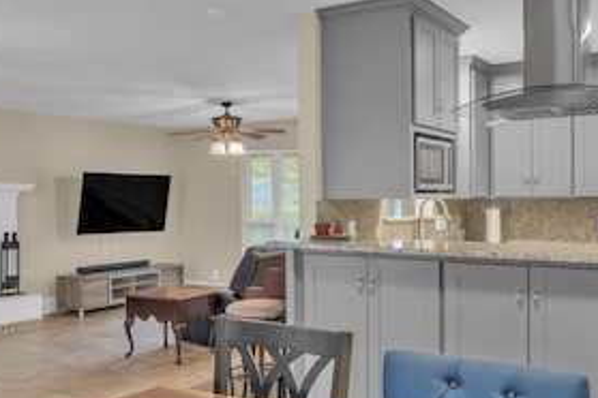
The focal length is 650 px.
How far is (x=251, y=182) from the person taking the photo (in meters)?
9.40

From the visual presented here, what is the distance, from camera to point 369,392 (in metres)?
3.34

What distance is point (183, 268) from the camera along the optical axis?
975 centimetres

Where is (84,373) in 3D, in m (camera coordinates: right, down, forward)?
(-1.74, 1.43, 5.27)

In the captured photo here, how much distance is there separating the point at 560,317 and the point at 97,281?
21.3 feet

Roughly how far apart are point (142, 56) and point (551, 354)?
3815 mm

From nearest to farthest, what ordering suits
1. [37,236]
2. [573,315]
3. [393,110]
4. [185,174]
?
[573,315]
[393,110]
[37,236]
[185,174]

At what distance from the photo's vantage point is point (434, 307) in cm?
318

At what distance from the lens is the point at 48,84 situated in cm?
629

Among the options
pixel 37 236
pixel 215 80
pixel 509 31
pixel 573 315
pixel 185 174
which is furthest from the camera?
pixel 185 174

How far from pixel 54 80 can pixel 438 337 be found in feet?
14.8

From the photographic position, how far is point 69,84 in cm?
631

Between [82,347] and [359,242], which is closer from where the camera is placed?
[359,242]

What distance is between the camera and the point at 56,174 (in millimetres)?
8382

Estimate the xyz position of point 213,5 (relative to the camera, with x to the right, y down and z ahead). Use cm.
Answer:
(-51, -116, 398)

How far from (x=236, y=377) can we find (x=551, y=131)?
10.4ft

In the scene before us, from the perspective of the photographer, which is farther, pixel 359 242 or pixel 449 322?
pixel 359 242

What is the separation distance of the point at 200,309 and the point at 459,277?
122 inches

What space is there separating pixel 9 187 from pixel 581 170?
607 centimetres

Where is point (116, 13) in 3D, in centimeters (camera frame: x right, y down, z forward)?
(-112, -114, 411)

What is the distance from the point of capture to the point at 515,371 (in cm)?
152

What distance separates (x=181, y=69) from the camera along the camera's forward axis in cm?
570
